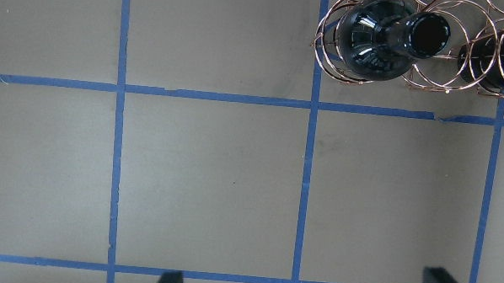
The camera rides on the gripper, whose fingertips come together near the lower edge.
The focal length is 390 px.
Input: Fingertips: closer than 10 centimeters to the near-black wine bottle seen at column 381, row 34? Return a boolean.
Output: false
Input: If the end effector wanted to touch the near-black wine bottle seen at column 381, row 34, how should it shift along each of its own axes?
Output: 7.0 centimeters to the right, 11.6 centimeters up, 14.8 centimeters forward
